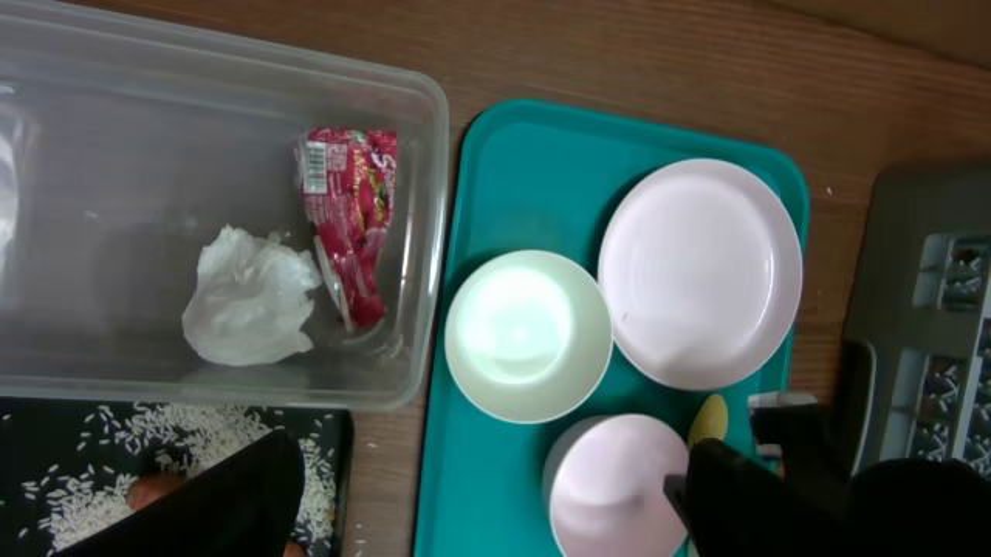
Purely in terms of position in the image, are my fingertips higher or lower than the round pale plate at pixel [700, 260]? Lower.
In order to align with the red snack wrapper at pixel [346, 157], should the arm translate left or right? Left.
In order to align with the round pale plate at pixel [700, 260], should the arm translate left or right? Right.
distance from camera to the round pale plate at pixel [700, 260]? Approximately 42.2 cm.
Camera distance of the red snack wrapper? Approximately 33.9 cm.
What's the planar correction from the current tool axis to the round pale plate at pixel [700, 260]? Right: 17.1 cm; down: 9.9 cm.
